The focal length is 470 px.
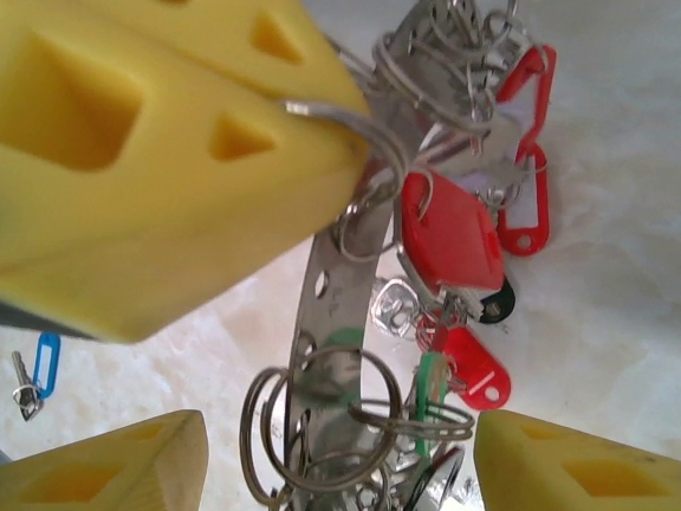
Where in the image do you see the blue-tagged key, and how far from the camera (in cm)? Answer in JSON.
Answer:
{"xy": [38, 368], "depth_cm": 32.6}

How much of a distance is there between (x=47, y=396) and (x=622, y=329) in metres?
0.351

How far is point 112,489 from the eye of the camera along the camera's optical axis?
63mm

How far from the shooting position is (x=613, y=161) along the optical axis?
0.185 meters

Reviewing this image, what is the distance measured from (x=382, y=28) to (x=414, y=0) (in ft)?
0.065

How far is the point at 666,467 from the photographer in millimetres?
66

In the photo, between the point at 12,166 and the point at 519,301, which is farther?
the point at 519,301

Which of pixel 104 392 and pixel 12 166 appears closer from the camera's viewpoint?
pixel 12 166

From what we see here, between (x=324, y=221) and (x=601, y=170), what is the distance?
0.169 meters

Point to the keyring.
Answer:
(394, 415)

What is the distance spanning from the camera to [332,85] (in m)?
0.050

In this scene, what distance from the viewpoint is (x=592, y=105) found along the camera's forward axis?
0.622 feet

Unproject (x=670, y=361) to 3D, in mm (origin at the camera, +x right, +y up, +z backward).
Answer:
(122, -39, -170)

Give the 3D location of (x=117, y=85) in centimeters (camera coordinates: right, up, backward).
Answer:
(-2.0, 1.5, -4.2)

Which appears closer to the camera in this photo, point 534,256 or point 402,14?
point 534,256

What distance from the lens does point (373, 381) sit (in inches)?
8.60

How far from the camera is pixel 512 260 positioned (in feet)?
0.648

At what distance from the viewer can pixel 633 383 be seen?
17.5cm

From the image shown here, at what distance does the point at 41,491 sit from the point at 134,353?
24.0 centimetres
